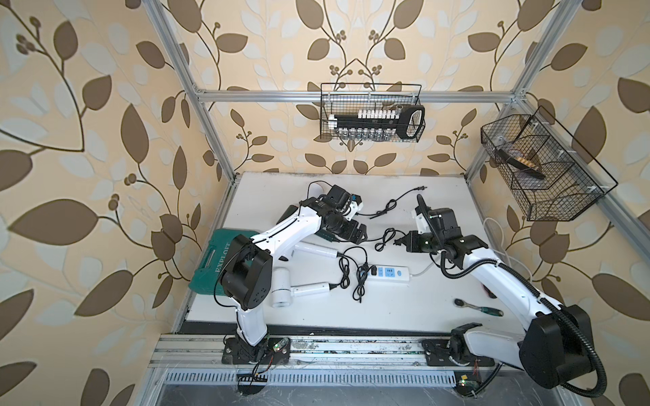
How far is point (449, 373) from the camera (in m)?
0.72
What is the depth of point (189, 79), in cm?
88.8
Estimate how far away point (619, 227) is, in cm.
57.1
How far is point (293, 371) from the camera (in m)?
0.72
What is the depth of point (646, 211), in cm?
55.2
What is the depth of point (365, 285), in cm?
86.4
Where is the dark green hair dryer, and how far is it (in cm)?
(327, 235), 97.8 cm
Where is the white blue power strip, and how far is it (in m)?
(391, 273), 0.887 m
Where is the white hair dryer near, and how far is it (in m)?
(282, 292), 0.822 m
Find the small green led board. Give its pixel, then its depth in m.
(280, 344), 0.758 m
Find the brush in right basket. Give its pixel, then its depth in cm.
(520, 163), 75.4 cm
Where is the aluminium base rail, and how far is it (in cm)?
(170, 351), 77.1 cm
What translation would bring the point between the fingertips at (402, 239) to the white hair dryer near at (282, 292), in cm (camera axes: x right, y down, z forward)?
-40.5, 17.1, -3.4
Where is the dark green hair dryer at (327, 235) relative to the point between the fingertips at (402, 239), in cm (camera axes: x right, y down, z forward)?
-26.2, 0.3, 12.3
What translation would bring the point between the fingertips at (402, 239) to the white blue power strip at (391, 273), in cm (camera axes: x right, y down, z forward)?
-3.0, 12.7, 3.2
